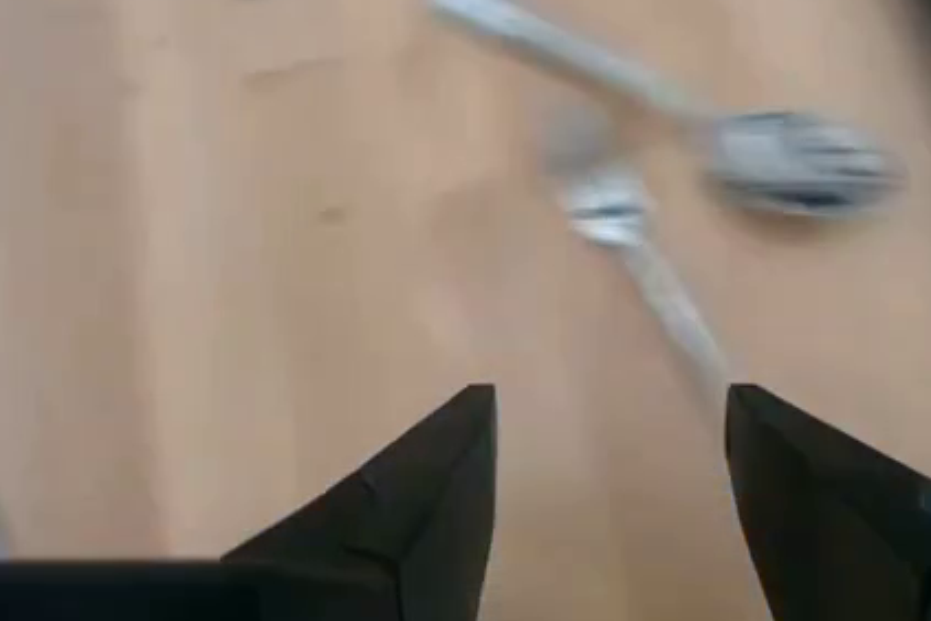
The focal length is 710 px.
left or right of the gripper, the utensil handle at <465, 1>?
Left.

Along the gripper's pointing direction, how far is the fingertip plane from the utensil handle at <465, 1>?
21 centimetres or so.

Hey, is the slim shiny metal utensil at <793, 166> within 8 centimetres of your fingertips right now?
no

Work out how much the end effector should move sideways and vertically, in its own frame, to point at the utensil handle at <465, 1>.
You'd move 4 centimetres to the left and 7 centimetres up.

